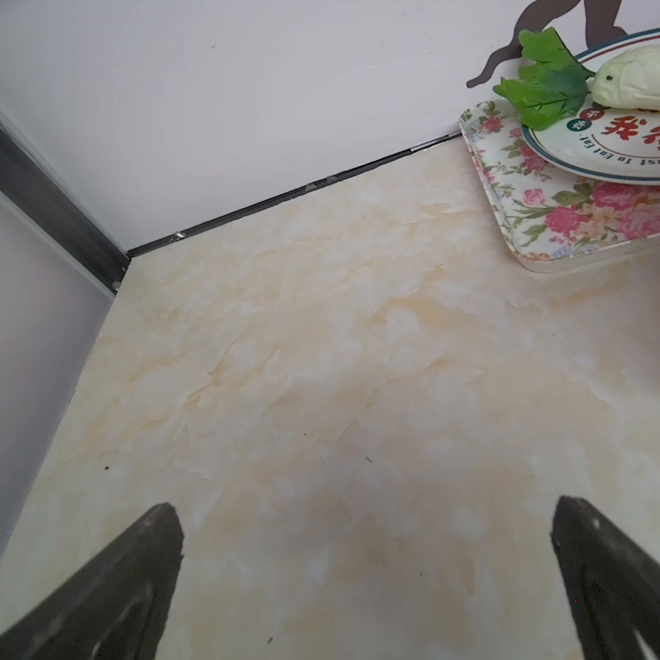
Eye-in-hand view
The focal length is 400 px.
Query: Left or right of the claw is the floral tray @ x=570, y=220?
Result: Confirmed: right.
Query: How far off is the rimmed plate @ x=633, y=146 from the fingertips in each gripper direction? In m, please.
Result: I'd say 0.203 meters to the right, 0.054 meters up and 0.250 meters forward.
Query: How far forward until the jaws are level with the floral tray @ x=570, y=220? In m, please.
Result: Something like 0.213 meters.
Query: Gripper-frame vertical error to the floral tray @ x=570, y=220? In m, please.
Result: About 0.012 meters up.
